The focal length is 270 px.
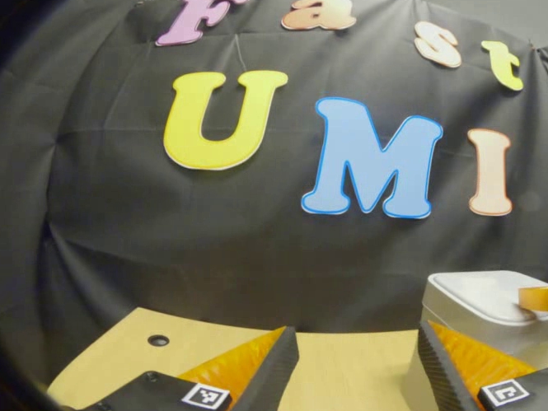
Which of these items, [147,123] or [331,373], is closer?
[331,373]

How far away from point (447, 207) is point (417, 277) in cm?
19.4

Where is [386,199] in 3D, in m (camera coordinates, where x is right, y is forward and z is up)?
(0.219, 0.485, 0.014)

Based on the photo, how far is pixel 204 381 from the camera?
8.0 cm

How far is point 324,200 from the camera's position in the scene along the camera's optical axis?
0.489 metres

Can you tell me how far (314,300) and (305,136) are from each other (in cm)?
38.2

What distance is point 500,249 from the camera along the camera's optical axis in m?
0.461

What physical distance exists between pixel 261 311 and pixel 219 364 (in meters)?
0.477

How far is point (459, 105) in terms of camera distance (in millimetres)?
460

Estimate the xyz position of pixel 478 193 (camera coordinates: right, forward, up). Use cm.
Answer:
(45.1, 46.0, 3.3)

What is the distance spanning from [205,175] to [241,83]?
229mm

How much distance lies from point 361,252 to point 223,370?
1.515 ft

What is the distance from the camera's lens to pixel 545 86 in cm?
38.3

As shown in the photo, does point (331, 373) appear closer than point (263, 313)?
Yes

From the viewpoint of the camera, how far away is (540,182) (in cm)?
40.9

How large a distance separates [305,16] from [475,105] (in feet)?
1.612

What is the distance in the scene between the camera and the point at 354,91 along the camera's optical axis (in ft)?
1.581

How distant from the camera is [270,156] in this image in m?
0.510

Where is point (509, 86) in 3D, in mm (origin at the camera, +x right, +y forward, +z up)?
(599, 430, 390)

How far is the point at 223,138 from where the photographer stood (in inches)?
20.45
